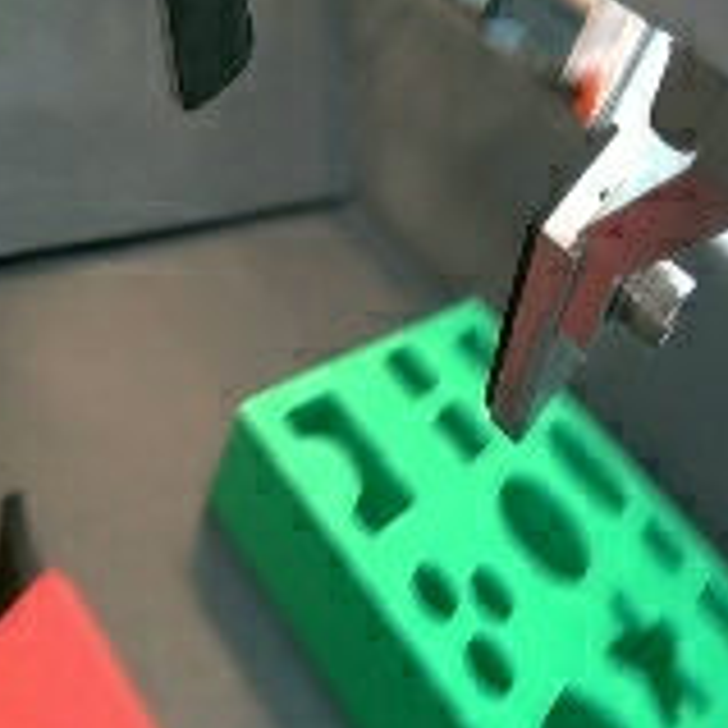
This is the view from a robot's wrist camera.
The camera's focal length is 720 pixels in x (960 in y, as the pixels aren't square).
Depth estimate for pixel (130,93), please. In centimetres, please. 45.4 cm from the camera.
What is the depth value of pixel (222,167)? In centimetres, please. Estimated at 51.6 cm.
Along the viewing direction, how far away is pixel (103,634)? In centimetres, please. 28.7 cm.
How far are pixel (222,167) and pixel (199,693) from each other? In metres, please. Estimated: 0.309 m.
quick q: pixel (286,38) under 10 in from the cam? No.
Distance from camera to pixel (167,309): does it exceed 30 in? No.
